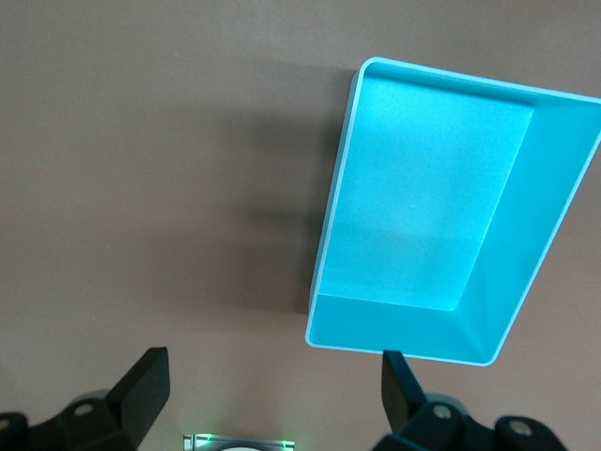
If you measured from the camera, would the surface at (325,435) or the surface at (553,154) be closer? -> the surface at (553,154)
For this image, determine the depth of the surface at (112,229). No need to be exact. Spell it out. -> nineteen inches
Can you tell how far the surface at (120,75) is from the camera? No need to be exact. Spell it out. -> sixteen inches
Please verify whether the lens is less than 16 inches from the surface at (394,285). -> no
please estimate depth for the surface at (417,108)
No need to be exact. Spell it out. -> seventeen inches
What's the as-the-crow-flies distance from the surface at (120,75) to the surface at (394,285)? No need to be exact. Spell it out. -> seventeen inches
